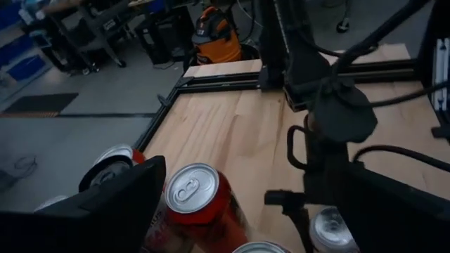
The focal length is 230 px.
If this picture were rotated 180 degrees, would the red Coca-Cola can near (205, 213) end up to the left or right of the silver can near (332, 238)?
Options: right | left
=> right
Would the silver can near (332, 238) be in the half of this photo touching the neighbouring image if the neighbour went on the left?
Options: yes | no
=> no
